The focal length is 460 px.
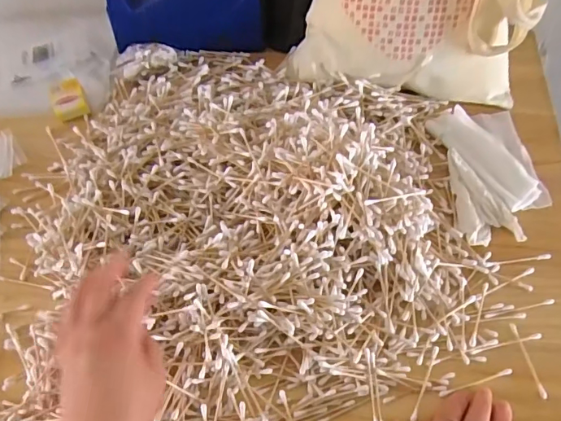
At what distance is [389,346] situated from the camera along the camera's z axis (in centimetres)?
43.7

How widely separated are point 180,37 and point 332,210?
34.3cm

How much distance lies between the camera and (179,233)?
500mm

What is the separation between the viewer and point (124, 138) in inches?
22.29

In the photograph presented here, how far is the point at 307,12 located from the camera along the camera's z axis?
628mm

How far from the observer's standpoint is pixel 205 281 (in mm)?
438

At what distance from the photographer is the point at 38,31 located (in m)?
0.700

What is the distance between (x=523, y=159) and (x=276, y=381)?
390 mm

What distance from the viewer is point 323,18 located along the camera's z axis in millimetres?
599

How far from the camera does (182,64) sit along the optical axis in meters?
0.634

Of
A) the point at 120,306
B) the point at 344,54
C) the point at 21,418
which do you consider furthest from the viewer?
the point at 344,54

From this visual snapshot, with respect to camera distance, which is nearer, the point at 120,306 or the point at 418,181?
the point at 120,306

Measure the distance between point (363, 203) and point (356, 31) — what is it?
22.7cm

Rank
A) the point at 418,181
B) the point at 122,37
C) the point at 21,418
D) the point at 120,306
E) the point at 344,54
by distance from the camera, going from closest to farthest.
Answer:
1. the point at 120,306
2. the point at 21,418
3. the point at 418,181
4. the point at 344,54
5. the point at 122,37

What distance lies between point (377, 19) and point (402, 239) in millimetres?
259

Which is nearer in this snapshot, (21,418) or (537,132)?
(21,418)

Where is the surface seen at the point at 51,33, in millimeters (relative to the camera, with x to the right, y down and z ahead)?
(-331, -248, 696)

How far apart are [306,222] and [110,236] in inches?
8.24

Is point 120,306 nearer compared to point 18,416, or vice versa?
point 120,306

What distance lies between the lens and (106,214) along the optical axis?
501mm

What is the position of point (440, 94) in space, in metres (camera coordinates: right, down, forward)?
(0.190, -0.134, 0.588)

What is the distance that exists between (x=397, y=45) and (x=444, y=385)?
37.7 centimetres

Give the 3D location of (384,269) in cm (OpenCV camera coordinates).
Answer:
(9.9, 5.9, 44.5)
